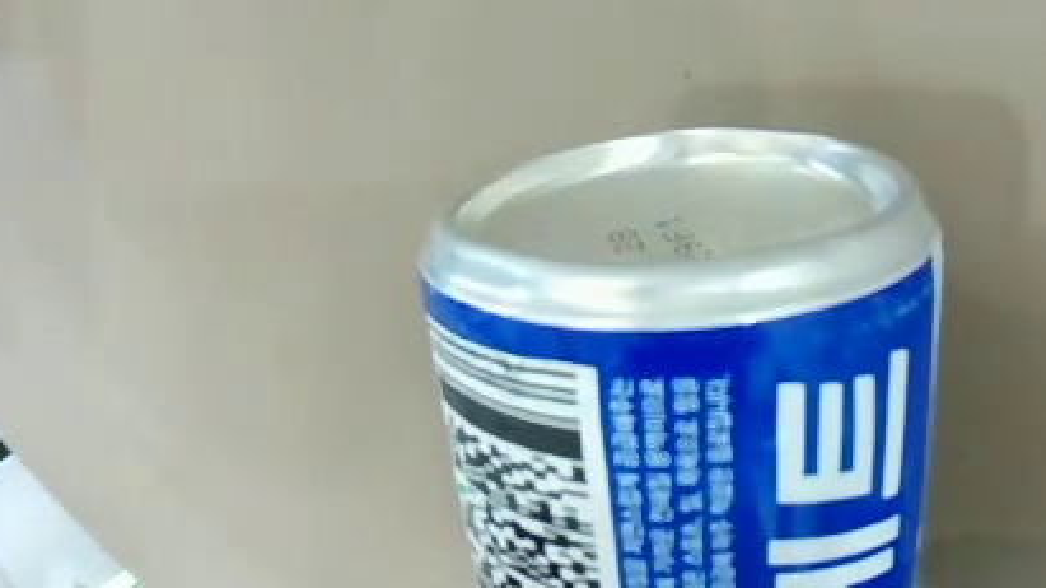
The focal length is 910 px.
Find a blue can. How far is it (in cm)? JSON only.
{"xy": [685, 426], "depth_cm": 7.2}
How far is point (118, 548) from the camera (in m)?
0.33
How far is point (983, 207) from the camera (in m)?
0.12
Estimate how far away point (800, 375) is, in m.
0.07
